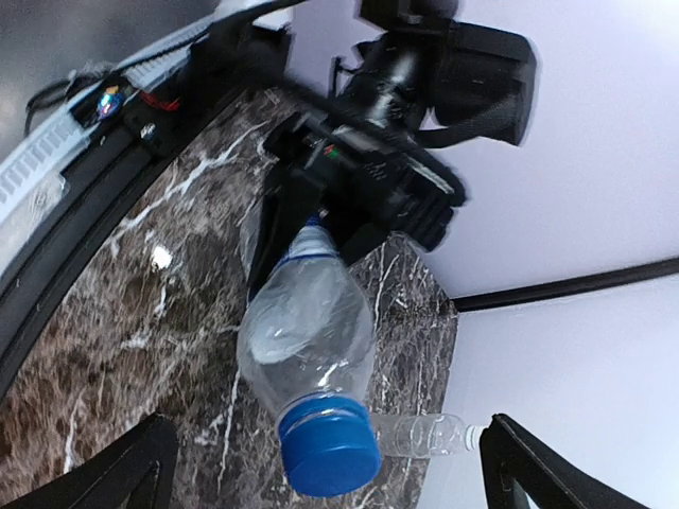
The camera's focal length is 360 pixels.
Q1. If you crop this photo a little at a time from the bottom edge, which of the blue cap at (329, 444) or the bottle at (305, 350) gets cut off first?
A1. the blue cap

Q2. If a banner gradually covered the image from the bottom up, which of the blue cap at (329, 444) or the bottle at (305, 350) would be hidden first?
A2. the blue cap

